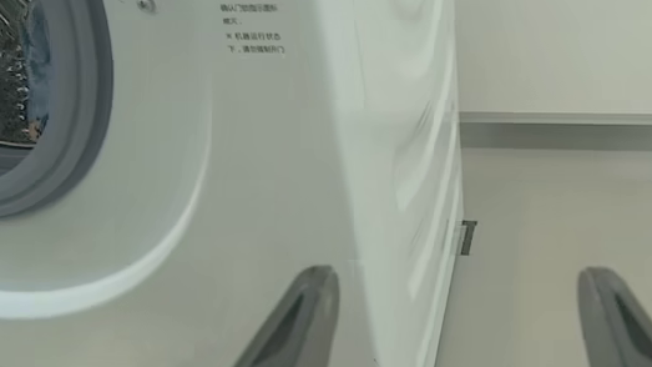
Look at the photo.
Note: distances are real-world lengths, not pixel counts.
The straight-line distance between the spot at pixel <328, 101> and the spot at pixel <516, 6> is 67.9 cm.
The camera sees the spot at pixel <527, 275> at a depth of 78.8 cm.
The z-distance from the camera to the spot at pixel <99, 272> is 47.0 cm.
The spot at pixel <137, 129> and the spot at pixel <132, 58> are 4.4 cm apart.
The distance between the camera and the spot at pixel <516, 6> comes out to 91.4 cm.
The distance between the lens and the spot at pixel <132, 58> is 37.6 cm.
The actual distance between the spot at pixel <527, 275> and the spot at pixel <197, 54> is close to 58.1 cm.
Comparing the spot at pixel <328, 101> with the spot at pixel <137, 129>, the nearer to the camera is the spot at pixel <328, 101>.
